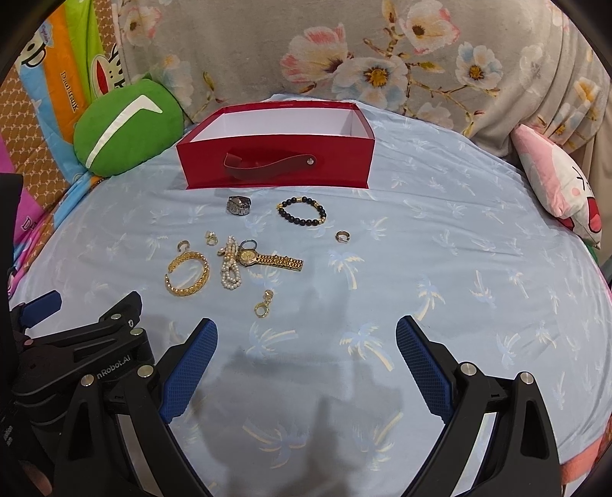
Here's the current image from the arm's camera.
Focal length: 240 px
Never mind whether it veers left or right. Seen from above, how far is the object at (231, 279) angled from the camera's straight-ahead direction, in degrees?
19 degrees.

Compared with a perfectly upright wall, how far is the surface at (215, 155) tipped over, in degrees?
2 degrees.

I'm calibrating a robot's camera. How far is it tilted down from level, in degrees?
46 degrees.

